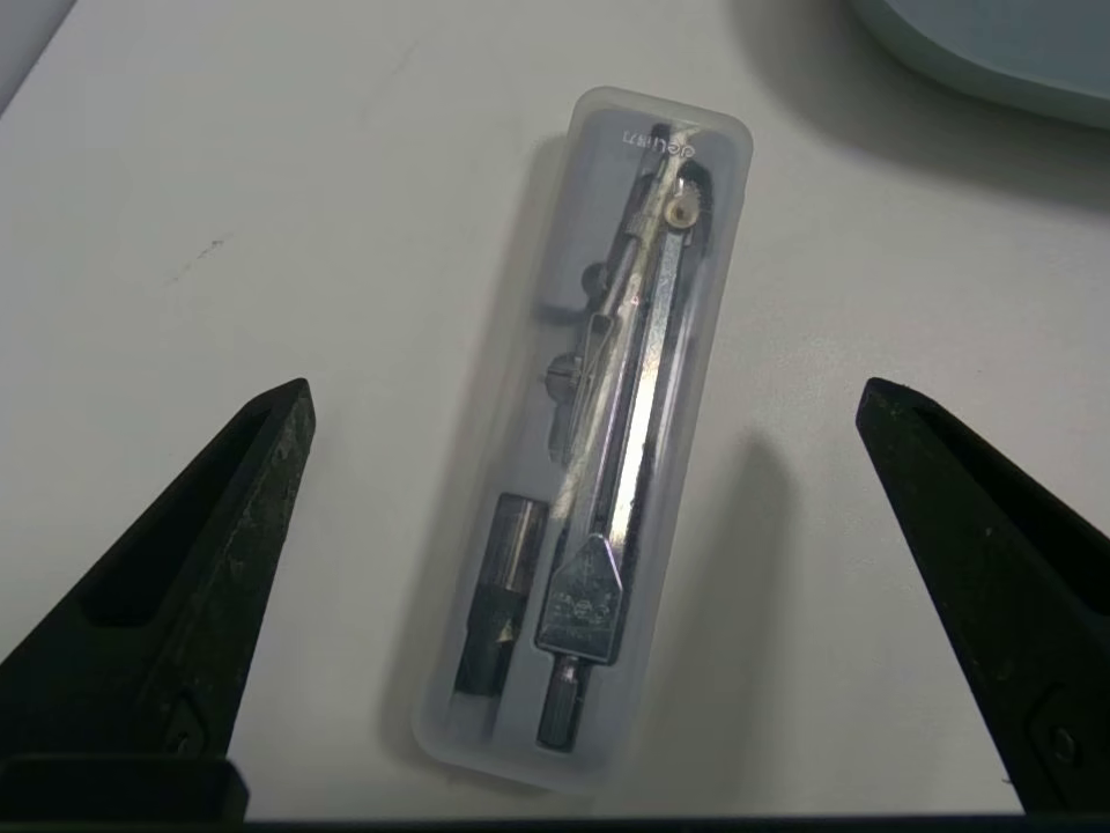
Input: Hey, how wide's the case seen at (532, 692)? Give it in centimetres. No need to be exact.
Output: 4 centimetres
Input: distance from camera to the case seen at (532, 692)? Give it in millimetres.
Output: 132 millimetres
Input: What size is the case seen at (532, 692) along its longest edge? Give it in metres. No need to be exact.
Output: 0.13 metres
